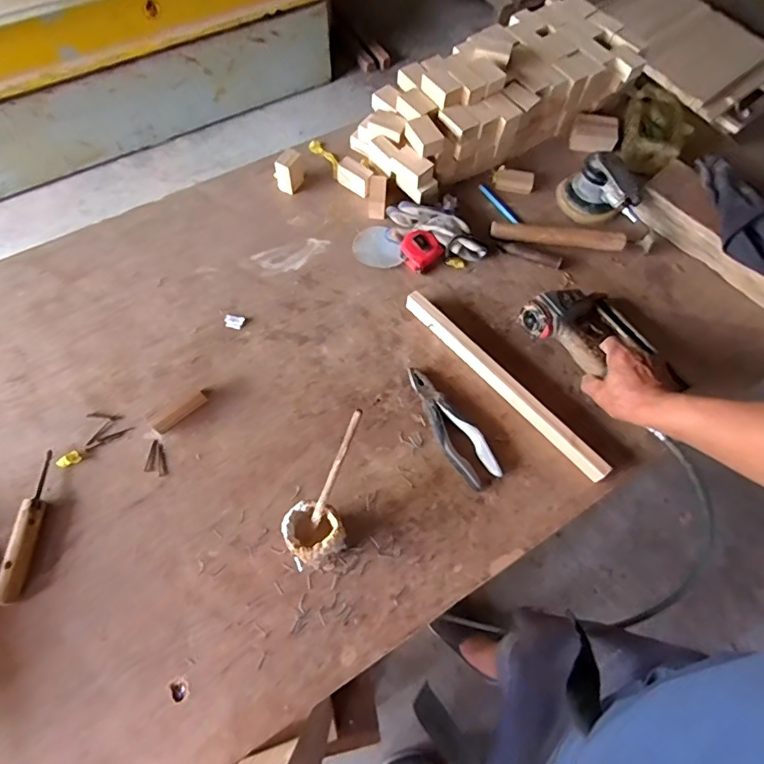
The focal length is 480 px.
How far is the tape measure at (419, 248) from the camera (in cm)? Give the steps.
Edges: (407, 233), (434, 266)
Actual size parallel to the image plane ≈ 7.0 cm
Size in the image = √((434 − 407)² + (266 − 233)²) = 43 px
Distance = focal length × actual size ÷ size in the image = 480 × 7.0 ÷ 43 = 78.1 cm
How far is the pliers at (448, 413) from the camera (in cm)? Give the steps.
Edges: (407, 372), (482, 485)
Actual size parallel to the image plane ≈ 18.9 cm
Size in the image = √((482 − 407)² + (485 − 372)²) = 136 px
Distance = focal length × actual size ÷ size in the image = 480 × 18.9 ÷ 136 = 66.7 cm
